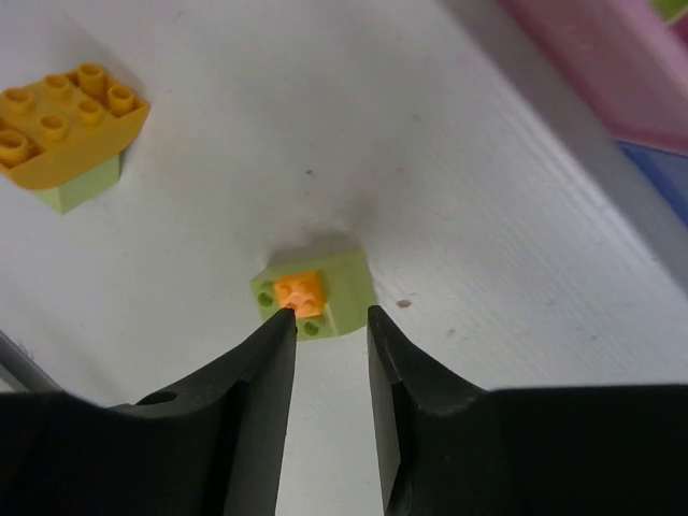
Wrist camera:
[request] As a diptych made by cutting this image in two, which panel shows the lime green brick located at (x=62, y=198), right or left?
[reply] left
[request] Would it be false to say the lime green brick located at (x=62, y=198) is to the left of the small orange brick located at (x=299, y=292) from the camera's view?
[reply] no
